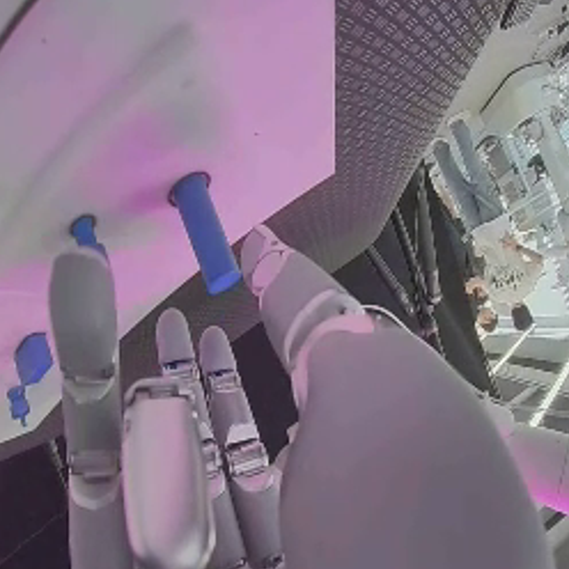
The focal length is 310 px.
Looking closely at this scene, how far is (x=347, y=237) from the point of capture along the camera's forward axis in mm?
468

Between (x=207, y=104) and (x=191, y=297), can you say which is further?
(x=191, y=297)

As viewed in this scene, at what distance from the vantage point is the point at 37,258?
0.367ft

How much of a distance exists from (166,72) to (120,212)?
5.7 centimetres

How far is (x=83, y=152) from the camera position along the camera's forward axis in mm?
92

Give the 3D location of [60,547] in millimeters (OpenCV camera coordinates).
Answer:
(-650, 535, 597)

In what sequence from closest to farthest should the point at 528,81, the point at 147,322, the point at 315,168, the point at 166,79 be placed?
the point at 166,79 → the point at 315,168 → the point at 147,322 → the point at 528,81

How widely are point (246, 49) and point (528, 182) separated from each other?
346.4 centimetres

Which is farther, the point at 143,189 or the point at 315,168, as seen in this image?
the point at 315,168

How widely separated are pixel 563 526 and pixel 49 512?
4074 millimetres

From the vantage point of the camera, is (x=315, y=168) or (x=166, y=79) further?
(x=315, y=168)

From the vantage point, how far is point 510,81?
6.383 feet

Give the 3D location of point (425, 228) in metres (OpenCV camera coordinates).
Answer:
(0.316, -0.114, 0.666)

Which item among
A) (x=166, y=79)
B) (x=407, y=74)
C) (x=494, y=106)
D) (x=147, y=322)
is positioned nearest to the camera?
(x=166, y=79)

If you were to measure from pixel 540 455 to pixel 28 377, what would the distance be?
0.553 meters

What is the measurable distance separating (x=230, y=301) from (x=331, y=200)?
0.171m

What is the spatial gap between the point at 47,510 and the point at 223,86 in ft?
3.240

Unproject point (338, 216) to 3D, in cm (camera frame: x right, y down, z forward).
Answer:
(6.1, -6.4, 35.8)

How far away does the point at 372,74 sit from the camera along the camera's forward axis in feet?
0.523

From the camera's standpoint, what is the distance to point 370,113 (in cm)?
19.5

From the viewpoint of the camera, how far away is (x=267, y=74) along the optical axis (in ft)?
0.402

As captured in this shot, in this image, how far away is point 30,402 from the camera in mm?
217

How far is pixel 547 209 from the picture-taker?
239.5 cm
